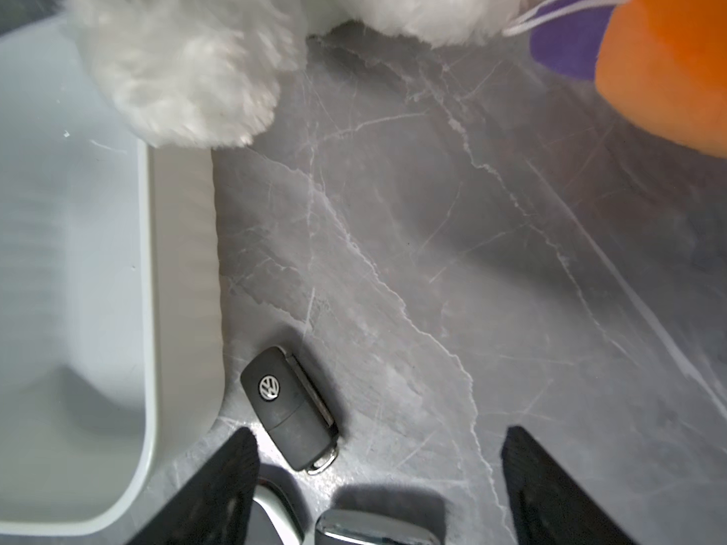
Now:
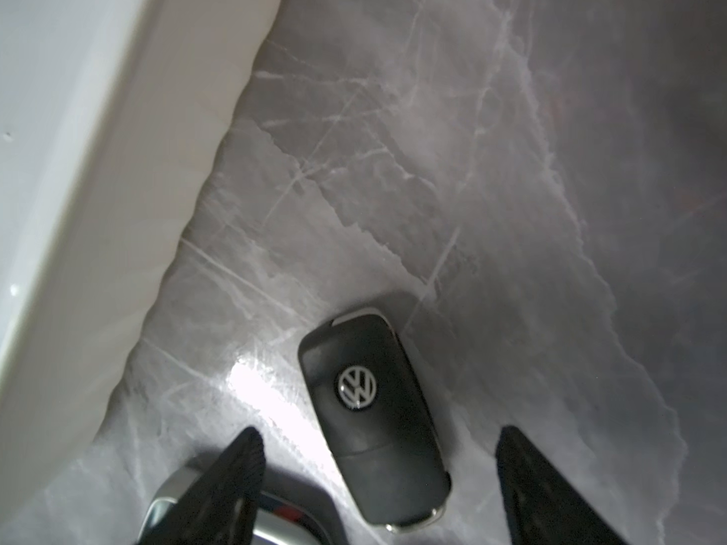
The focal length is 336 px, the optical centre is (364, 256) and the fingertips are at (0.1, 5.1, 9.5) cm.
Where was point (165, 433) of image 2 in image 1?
[189, 454]
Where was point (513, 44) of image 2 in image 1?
[316, 187]
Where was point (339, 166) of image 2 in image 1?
[249, 274]
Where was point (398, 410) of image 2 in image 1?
[292, 395]
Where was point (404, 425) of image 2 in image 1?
[297, 402]
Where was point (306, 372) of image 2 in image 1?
[245, 388]
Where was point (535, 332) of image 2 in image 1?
[367, 332]
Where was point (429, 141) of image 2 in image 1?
[289, 247]
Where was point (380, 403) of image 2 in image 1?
[282, 393]
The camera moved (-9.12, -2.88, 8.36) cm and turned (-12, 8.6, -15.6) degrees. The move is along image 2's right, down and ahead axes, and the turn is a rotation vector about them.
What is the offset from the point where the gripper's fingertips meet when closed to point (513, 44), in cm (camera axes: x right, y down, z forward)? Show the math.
In image 1: (316, 187)
Lens distortion: small
Corrected for the turn = (316, 187) rotated by (12, -8.6, 15.6) degrees = (291, 87)
Parallax in x = 291 - 513 = -222 px
Pixels from centre = 291 - 364 = -73 px
Depth = (focal length * move right - pixels from centre * move ahead) / parallax = (336 * (-9.12) - (-73) * 8.36) / (-222) = (-3064.32 - (-610.28)) / (-222) = -2454.04 / (-222) = 11.1 cm
Right of the camera ≈ 4.8 cm
Down from the camera ≈ -6.6 cm
Offset = (right, down, depth) - fingertips = (4.8, -6.6, 11.1) - (0.1, 5.1, 9.5) = (4.7, -11.7, 1.6) cm
Would the fingertips close on that exact spot? no
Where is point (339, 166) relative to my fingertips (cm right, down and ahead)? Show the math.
In image 1: (249, 274)
Lens distortion: small
Corrected for the turn = (249, 274) rotated by (12, -8.6, 15.6) degrees = (196, 161)
Parallax in x = 196 - 339 = -143 px
Pixels from centre = 196 - 364 = -168 px
Depth = (focal length * move right - pixels from centre * move ahead) / parallax = (336 * (-9.12) - (-168) * 8.36) / (-143) = (-3064.32 - (-1404.48)) / (-143) = -1659.84 / (-143) = 11.6 cm
Right of the camera ≈ -0.9 cm
Down from the camera ≈ -2.9 cm
Offset = (right, down, depth) - fingertips = (-0.9, -2.9, 11.6) - (0.1, 5.1, 9.5) = (-1.0, -8.0, 2.1) cm
Would the fingertips close on that exact spot? no
